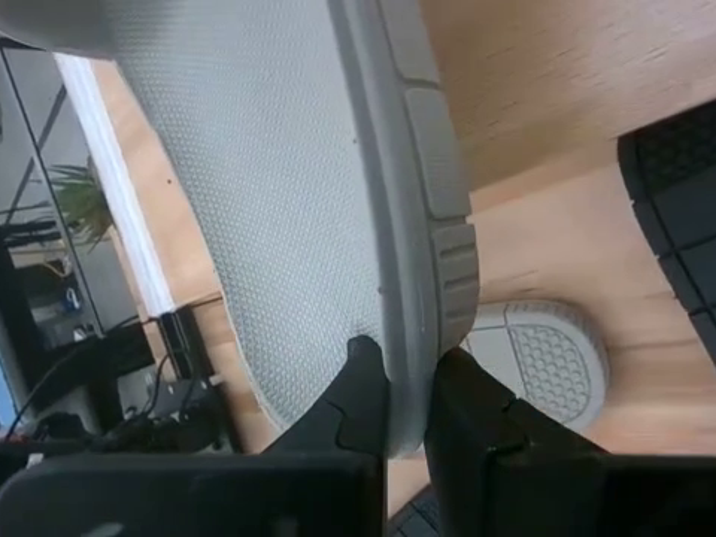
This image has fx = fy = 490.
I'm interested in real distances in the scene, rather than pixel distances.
The segment joining the spot at pixel (26,360) and the spot at pixel (373,223) has a length of 38.1 inches.
As the crow flies, the spot at pixel (79,342) to the spot at pixel (703,148) is 38.8 inches.
The camera sees the spot at pixel (79,342) at a depth of 35.2 inches.
